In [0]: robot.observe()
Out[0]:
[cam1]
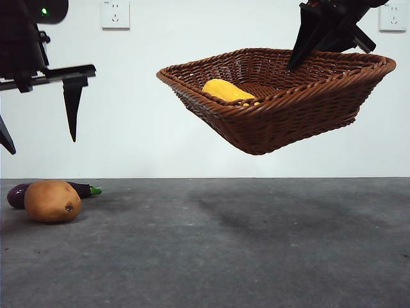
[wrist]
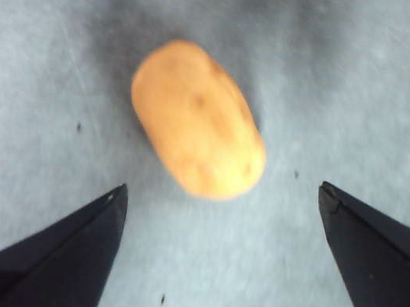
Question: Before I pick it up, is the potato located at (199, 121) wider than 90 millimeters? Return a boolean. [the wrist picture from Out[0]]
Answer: False

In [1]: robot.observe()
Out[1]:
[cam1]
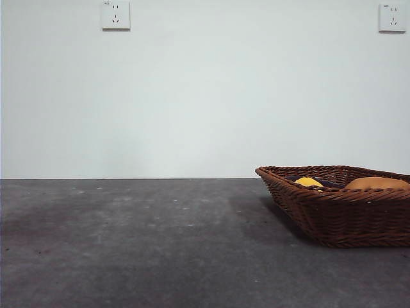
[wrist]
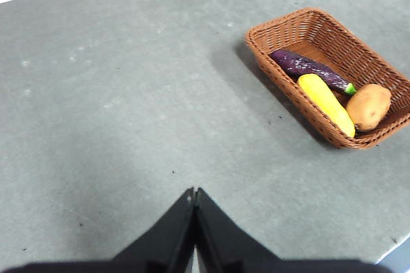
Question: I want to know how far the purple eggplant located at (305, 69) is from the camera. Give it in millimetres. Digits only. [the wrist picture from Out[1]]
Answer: 570

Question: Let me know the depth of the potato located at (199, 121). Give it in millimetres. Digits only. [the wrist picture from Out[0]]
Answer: 180

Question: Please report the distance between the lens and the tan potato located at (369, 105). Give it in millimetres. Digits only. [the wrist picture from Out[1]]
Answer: 506

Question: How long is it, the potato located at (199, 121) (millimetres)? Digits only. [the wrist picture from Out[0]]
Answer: 93

